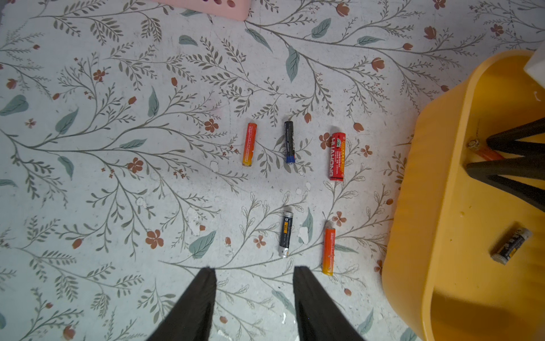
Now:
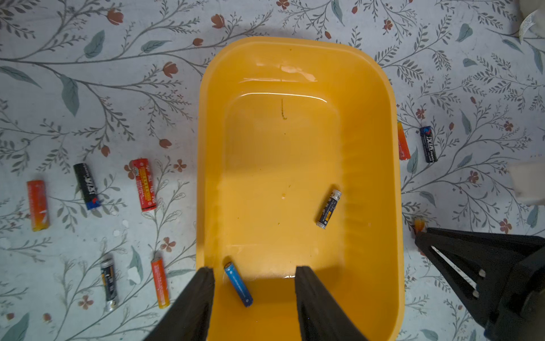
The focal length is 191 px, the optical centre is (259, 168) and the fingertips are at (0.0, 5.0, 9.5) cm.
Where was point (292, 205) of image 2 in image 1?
[468, 227]
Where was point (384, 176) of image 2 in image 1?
out of view
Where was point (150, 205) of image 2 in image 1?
[341, 177]
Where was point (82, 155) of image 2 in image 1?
[288, 116]
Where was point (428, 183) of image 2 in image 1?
out of view
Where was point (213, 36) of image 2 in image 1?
[422, 45]
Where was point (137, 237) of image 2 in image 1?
[314, 202]
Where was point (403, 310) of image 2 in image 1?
out of view
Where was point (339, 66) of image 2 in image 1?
out of view
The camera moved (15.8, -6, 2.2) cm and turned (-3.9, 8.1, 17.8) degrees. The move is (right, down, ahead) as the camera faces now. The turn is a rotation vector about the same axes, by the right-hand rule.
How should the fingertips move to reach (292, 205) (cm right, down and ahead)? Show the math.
Same point in image 1: (468, 227)
Lens distortion: small
With the camera's turn undone = (468, 227) rotated by (3.9, -8.1, -17.8) degrees = (420, 153)
Shift in x = 420 − 292 = 128 px
Pixels from centre = 420 − 259 = 161 px
Depth = (focal length × move right − pixels from centre × move ahead) ÷ shift = (191 × 15.8 − 161 × 2.2) ÷ 128 = (3017.8 − 354.2) ÷ 128 = 2663.6 ÷ 128 = 20.8 cm
Right of the camera ≈ 3.6 cm
Down from the camera ≈ 3.8 cm
Offset = (right, down, depth) − fingertips = (3.6, 3.8, 20.8) − (0.0, 5.0, 9.5) = (3.6, -1.2, 11.3) cm
Between the fingers? no
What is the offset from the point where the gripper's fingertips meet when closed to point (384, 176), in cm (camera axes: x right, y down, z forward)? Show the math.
Same point in image 1: out of view, so can't triangulate
Depth ≈ 16.4 cm
Right of the camera = (x − centre x) × depth ÷ focal length = (384 − 259) × 16.4 ÷ 191 = 10.7 cm
Down from the camera = (y − centre y) × depth ÷ focal length = (176 − 168) × 16.4 ÷ 191 = 0.7 cm
Offset = (right, down, depth) − fingertips = (10.7, 0.7, 16.4) − (0.0, 5.0, 9.5) = (10.7, -4.3, 6.9) cm
Between the fingers? no
